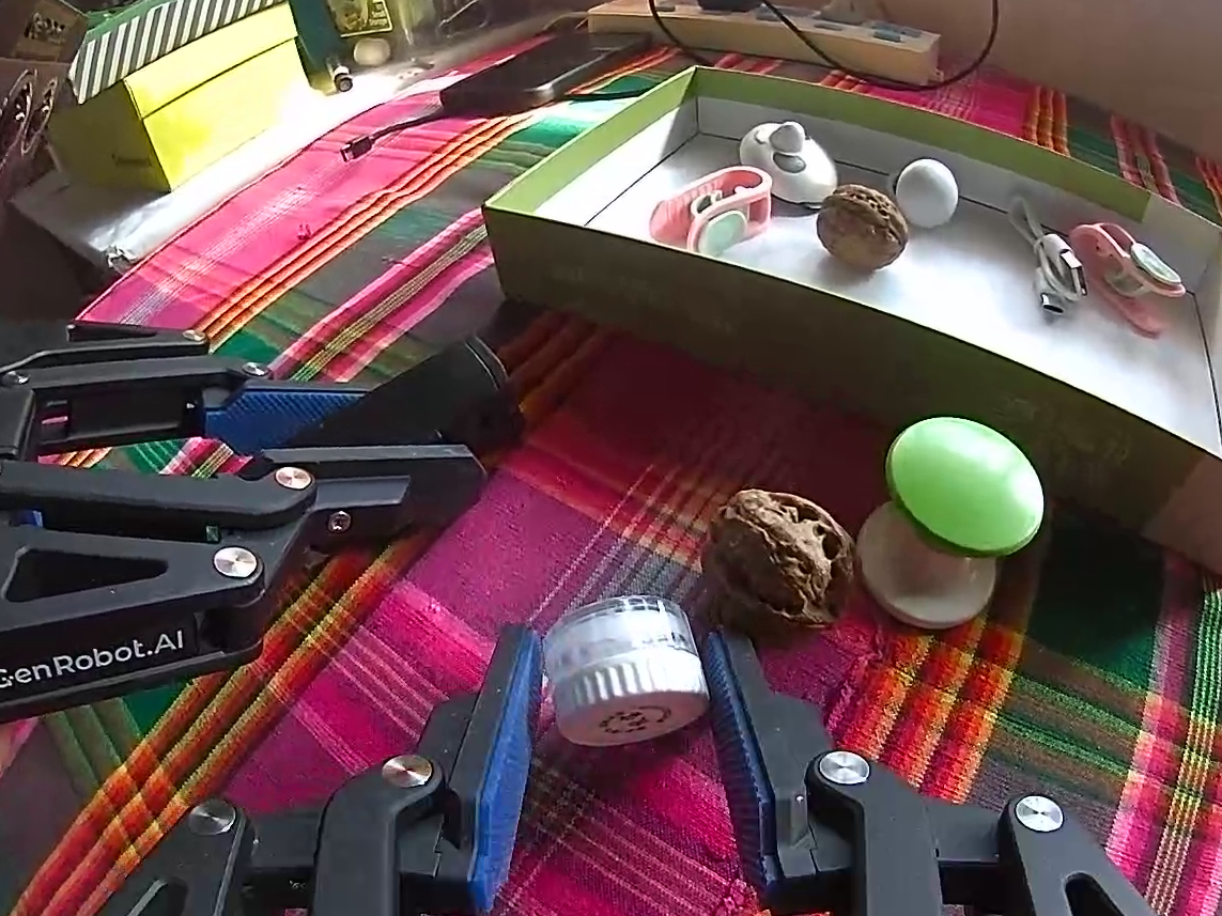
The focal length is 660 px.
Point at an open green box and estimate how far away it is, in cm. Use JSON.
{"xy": [578, 248], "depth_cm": 17.1}
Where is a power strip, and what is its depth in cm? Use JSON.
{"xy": [772, 30], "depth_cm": 35.6}
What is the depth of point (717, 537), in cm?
12.1
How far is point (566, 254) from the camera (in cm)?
17.5
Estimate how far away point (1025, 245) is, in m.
0.206
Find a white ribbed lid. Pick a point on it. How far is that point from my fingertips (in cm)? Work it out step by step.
Where the fingertips would meet: pixel (622, 660), depth ≈ 12.9 cm
White ribbed lid: pixel (625, 670), depth ≈ 10.3 cm
Ahead = object depth - fingertip depth = 10.3 - 12.9 = -2.6 cm
Right of the fingertips ≈ 0.0 cm
Down from the fingertips ≈ -0.6 cm
Total distance = √(ahead² + right² + down²) = √((-2.6)² + 0.0² + (-0.6)²) = 2.7 cm
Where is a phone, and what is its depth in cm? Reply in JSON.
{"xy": [540, 68], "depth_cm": 34.1}
